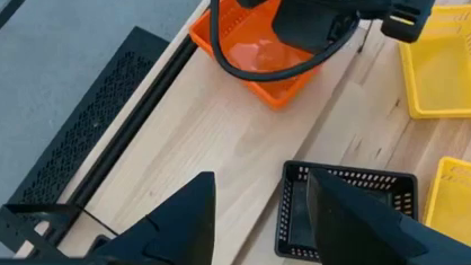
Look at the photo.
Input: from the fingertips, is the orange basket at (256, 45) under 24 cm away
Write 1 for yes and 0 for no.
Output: 0
